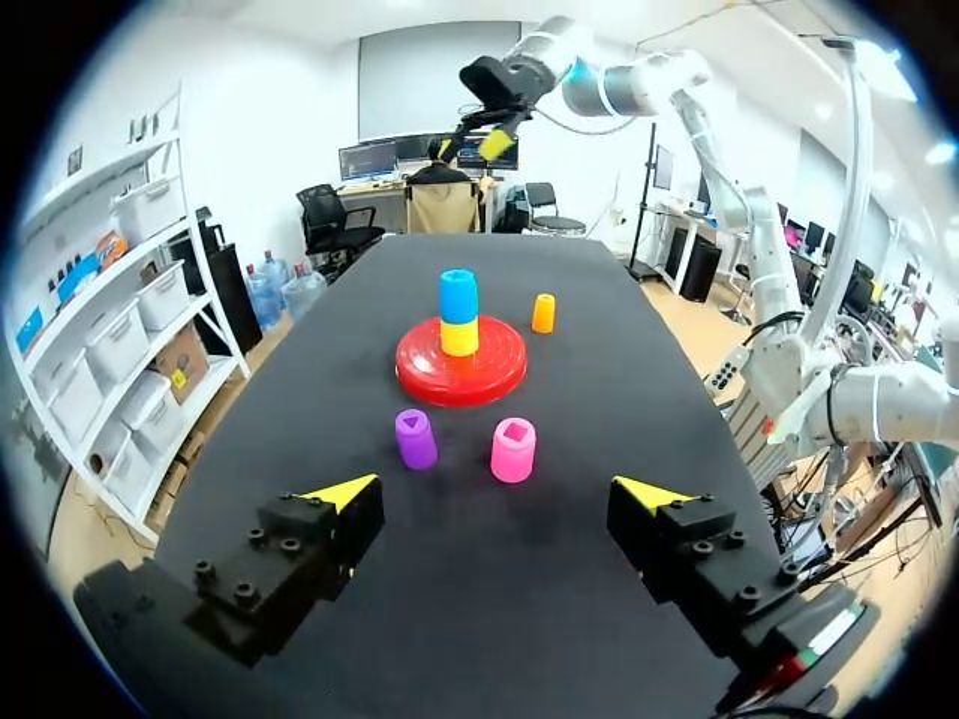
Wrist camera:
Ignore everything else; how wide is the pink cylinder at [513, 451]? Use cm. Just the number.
3.8

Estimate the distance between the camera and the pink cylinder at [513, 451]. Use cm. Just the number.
25.8

